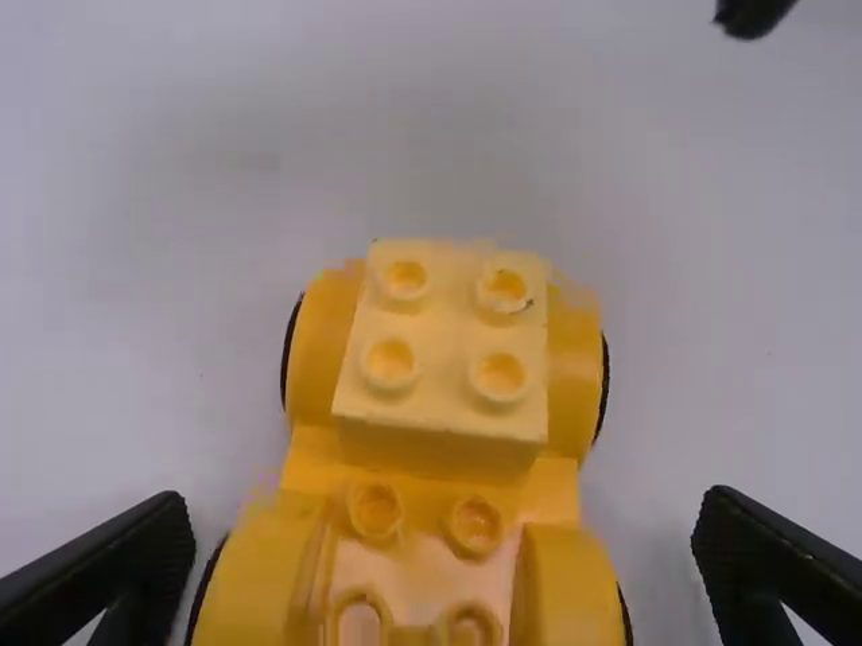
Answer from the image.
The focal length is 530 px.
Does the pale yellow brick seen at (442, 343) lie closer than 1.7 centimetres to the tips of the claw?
No.
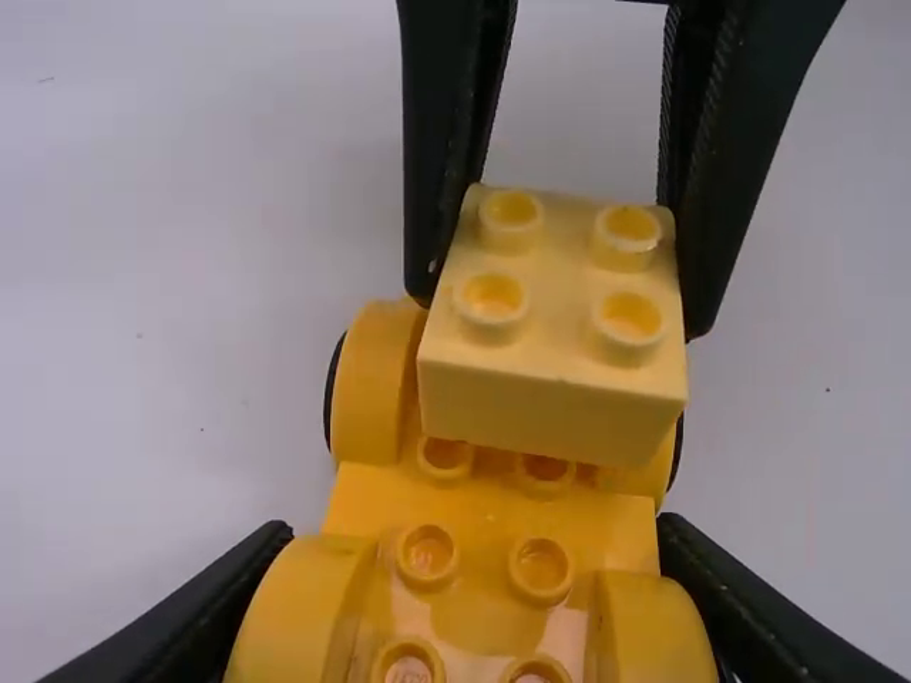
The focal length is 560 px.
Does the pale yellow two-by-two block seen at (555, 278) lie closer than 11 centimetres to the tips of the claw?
Yes.
